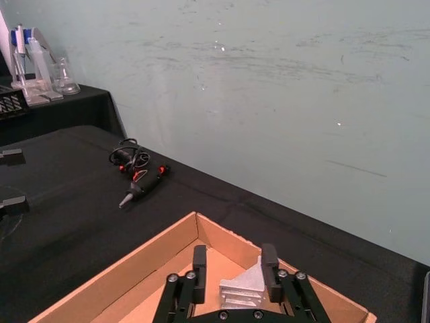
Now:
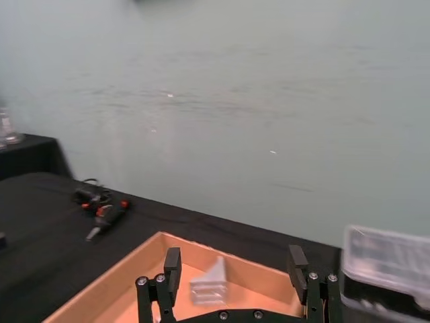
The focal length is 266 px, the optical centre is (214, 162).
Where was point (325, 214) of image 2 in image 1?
[395, 205]
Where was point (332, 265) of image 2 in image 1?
[409, 288]
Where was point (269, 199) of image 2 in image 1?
[326, 178]
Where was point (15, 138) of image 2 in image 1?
[72, 89]
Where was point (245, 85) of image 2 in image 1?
[315, 39]
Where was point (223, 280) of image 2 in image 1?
[260, 289]
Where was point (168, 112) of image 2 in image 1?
[220, 69]
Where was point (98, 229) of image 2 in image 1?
[131, 195]
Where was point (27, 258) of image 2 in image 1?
[62, 218]
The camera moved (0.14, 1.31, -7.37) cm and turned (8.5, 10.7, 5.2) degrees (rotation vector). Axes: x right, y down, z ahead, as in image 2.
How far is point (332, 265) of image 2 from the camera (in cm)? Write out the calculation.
Match in image 1: (409, 288)
Lens distortion: small
With the camera's turn undone = (409, 288) rotated by (-8.5, -10.7, -5.2) degrees = (364, 306)
Shift in y = 306 − 265 = 41 px
Pixels from centre = 306 − 162 = 144 px
Depth = (focal length × move down − pixels from centre × move ahead) ÷ shift = (266 × 1.31 − 144 × (-7.37)) ÷ 41 = (348.46 − (-1061.28)) ÷ 41 = 1409.74 ÷ 41 = 34.4 cm
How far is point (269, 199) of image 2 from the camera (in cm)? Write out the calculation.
Match in image 1: (326, 178)
Lens distortion: small
With the camera's turn undone = (326, 178) rotated by (-8.5, -10.7, -5.2) degrees = (275, 208)
Shift in y = 208 − 199 = 9 px, too small to triangulate
Depth by eye ≈ 73.5 cm
